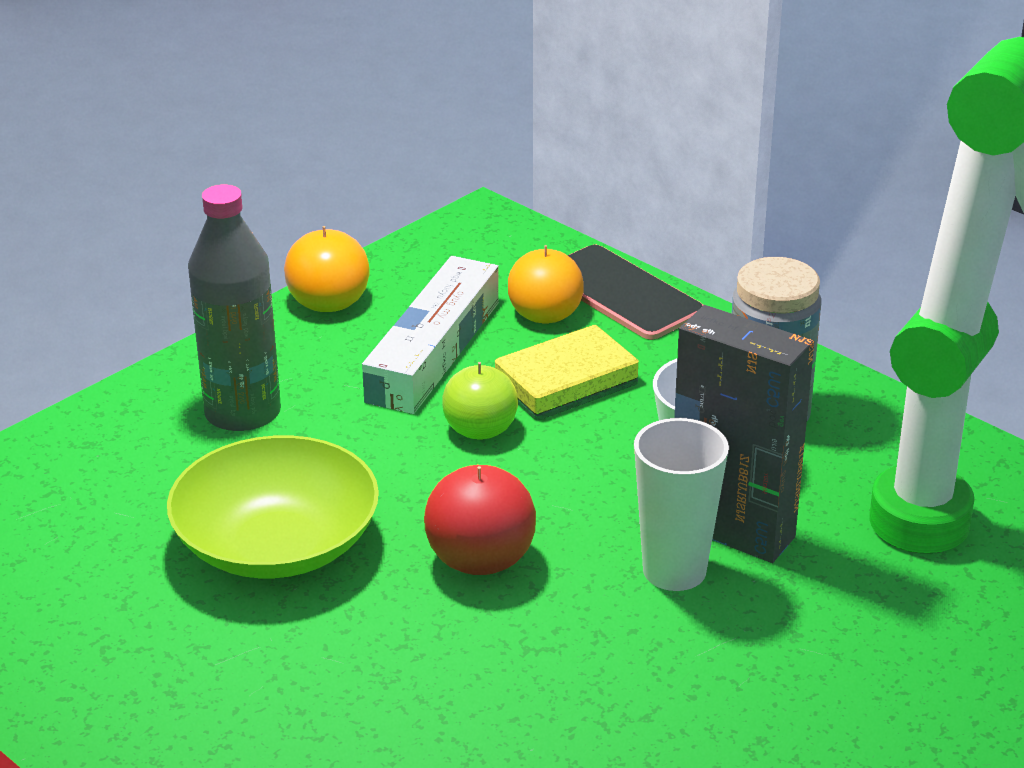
Q1. Estimate depth: the sponge at (568, 371).
[A] 2.80m
[B] 1.67m
A1. B

Q2. How far off is the point at (1003, 583) from the sponge at (568, 371)?
[A] 0.40m
[B] 0.79m
A2. A

Q3. How far does the camera sit from the phone at (631, 294)?
[A] 1.80m
[B] 3.93m
A3. A

Q4. Distance of the box at (430, 335) from the lens?
[A] 1.69m
[B] 3.52m
A4. A

Q5. Tell me the distance between the camera and the point at (897, 369).
[A] 0.84m
[B] 1.44m
A5. B

Q6. Please tell me the depth of the point at (310, 81) as seen from the camera.
[A] 1.04m
[B] 0.52m
[C] 4.23m
[D] 2.10m
A6. C

Q7. How far into the scene is the point at (439, 145), counting from the camera?
[A] 1.03m
[B] 0.52m
[C] 2.03m
[D] 3.99m
A7. D

